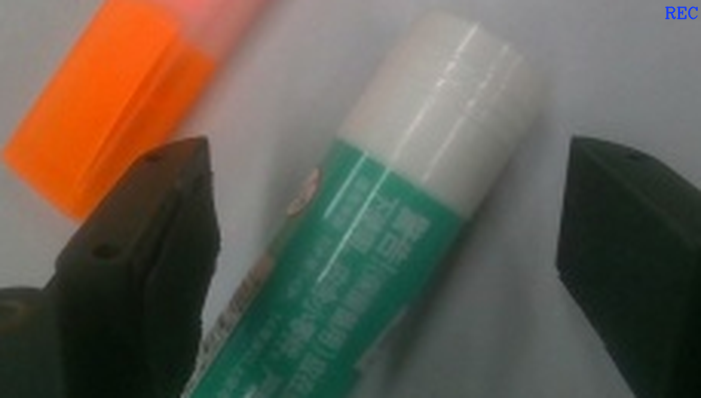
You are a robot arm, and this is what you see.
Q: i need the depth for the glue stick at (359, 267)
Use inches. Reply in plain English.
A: Along the camera's viewing axis, the glue stick at (359, 267) is 4 inches out.
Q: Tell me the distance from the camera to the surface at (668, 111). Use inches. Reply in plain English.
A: The z-distance from the camera to the surface at (668, 111) is 5 inches.
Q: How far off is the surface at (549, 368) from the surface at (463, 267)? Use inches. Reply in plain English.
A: The direct distance between the surface at (463, 267) and the surface at (549, 368) works out to 1 inch.
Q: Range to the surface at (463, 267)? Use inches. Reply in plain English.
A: The scene depth at the surface at (463, 267) is 5 inches.
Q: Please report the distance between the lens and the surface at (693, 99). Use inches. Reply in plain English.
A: The picture puts the surface at (693, 99) at a depth of 5 inches.
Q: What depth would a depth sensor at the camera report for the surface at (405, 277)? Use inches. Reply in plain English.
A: From the viewpoint of this photo, the surface at (405, 277) is 4 inches away.
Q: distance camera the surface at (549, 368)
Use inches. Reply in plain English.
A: The depth of the surface at (549, 368) is 5 inches.
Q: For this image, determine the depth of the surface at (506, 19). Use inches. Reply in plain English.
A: The distance from the camera to the surface at (506, 19) comes out to 5 inches.
